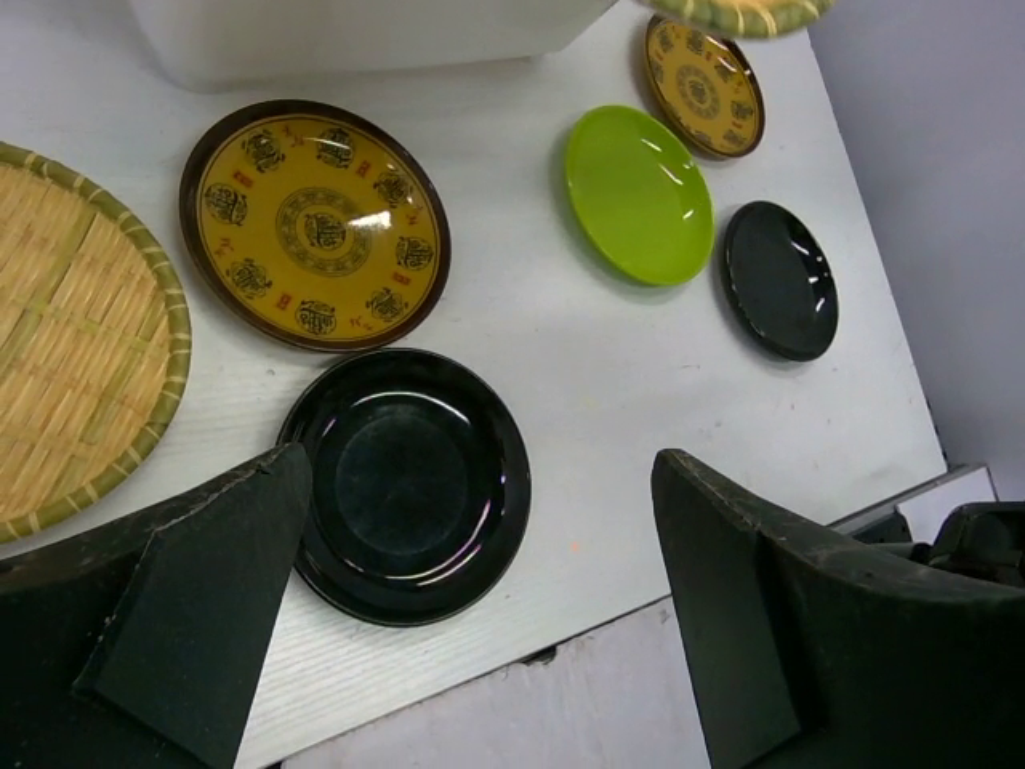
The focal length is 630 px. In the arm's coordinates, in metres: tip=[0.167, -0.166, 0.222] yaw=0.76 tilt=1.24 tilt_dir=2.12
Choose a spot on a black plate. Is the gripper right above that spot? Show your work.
Black plate: at (414, 444)
Where the gripper would land: (276, 524)
Error right in the image: about 0.070 m
Error up in the image: about 0.048 m
Image right, in the arm's axes = (cos(yaw), sin(yaw)) = (cos(0.76), sin(0.76)) = (0.725, 0.689)
Image up, in the arm's axes = (-sin(yaw), cos(yaw)) = (-0.689, 0.725)
Move = error right * image right + error up * image up = 0.070 * (0.725, 0.689) + 0.048 * (-0.689, 0.725) = (0.018, 0.083) m
Goal = tip + move = (0.167, -0.166) + (0.018, 0.083) = (0.185, -0.083) m
Length of the move = sqrt(0.018^2 + 0.083^2) = 0.085 m
Lined up (within 0.02 m)? 0.085 >= 0.02, so no
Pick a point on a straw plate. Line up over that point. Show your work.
Straw plate: at (93, 313)
Where the gripper would land: (276, 524)
Error right in the image: about -0.096 m
Error up in the image: about 0.090 m
Image right, in the arm's axes = (cos(yaw), sin(yaw)) = (cos(0.76), sin(0.76)) = (0.725, 0.689)
Image up, in the arm's axes = (-sin(yaw), cos(yaw)) = (-0.689, 0.725)
Move = error right * image right + error up * image up = -0.096 * (0.725, 0.689) + 0.090 * (-0.689, 0.725) = (-0.132, -0.001) m
Goal = tip + move = (0.167, -0.166) + (-0.132, -0.001) = (0.035, -0.167) m
Length of the move = sqrt((-0.132)^2 + (-0.001)^2) = 0.132 m
Lined up to begin with (within 0.02 m)? 0.132 >= 0.02, so no
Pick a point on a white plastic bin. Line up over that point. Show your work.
White plastic bin: at (215, 44)
Where the gripper would land: (276, 524)
Error right in the image: about -0.067 m
Error up in the image: about 0.221 m
Image right, in the arm's axes = (cos(yaw), sin(yaw)) = (cos(0.76), sin(0.76)) = (0.725, 0.689)
Image up, in the arm's axes = (-sin(yaw), cos(yaw)) = (-0.689, 0.725)
Move = error right * image right + error up * image up = -0.067 * (0.725, 0.689) + 0.221 * (-0.689, 0.725) = (-0.201, 0.114) m
Goal = tip + move = (0.167, -0.166) + (-0.201, 0.114) = (-0.034, -0.052) m
Length of the move = sqrt((-0.201)^2 + 0.114^2) = 0.231 m
Lined up to begin with (within 0.02 m)? 0.231 >= 0.02, so no
